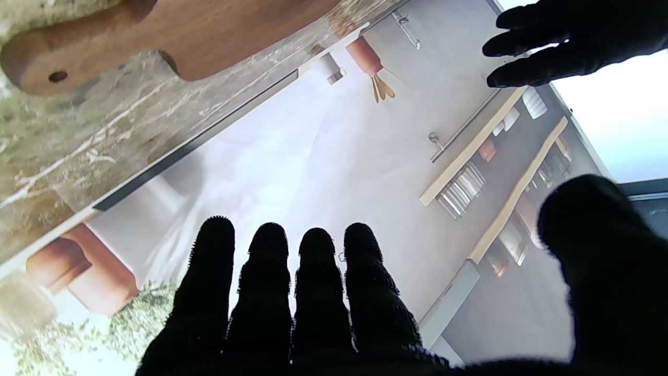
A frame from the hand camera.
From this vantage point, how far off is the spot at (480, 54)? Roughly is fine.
0.83 metres
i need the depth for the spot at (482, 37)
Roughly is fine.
0.84 metres
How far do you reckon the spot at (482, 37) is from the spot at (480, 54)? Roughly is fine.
0.06 metres
